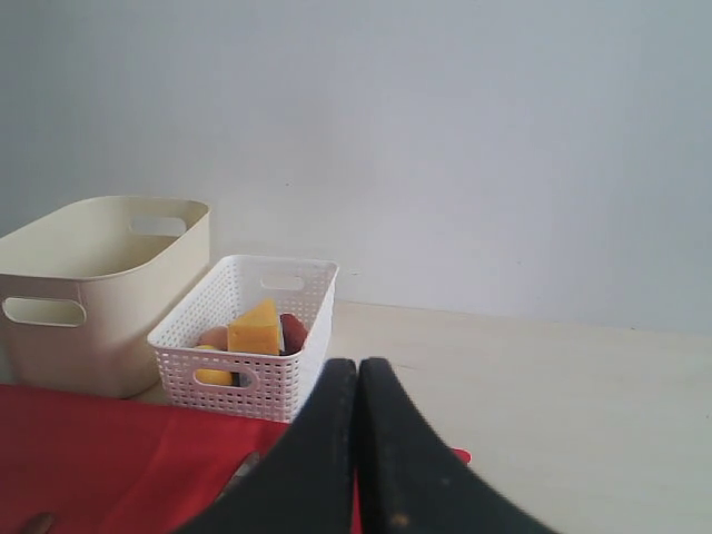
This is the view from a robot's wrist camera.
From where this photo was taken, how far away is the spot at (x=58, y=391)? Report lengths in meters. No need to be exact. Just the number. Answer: 0.55
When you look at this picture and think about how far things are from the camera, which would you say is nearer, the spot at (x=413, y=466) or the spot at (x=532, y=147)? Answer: spot at (x=413, y=466)
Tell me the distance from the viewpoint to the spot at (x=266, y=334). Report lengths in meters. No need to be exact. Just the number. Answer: 0.53
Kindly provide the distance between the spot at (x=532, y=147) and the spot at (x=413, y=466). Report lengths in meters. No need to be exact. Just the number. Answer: 0.61
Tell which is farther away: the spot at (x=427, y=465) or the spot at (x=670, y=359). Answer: spot at (x=670, y=359)
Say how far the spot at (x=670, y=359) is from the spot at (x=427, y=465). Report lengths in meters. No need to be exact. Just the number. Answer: 0.68
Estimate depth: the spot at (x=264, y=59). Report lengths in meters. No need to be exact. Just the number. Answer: 0.65
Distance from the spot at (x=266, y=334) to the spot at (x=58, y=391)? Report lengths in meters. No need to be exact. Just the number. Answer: 0.22
